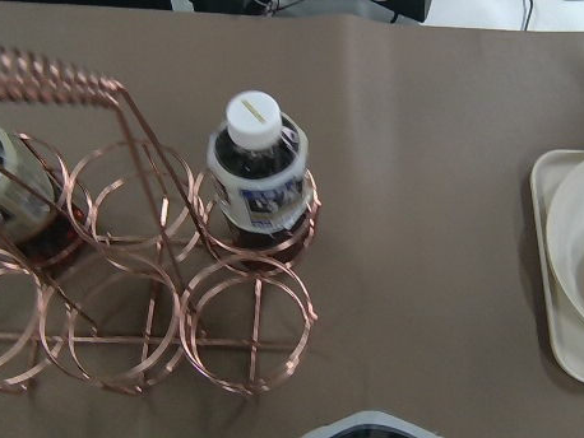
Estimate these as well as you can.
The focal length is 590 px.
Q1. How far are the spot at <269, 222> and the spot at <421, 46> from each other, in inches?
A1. 12.5 inches

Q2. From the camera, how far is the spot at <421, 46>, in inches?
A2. 23.8 inches

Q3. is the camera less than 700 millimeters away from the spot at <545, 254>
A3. yes

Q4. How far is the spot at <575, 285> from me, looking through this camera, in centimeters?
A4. 51.7 centimeters

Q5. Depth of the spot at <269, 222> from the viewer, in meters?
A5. 0.393 meters

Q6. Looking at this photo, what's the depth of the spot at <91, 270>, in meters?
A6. 0.517 meters

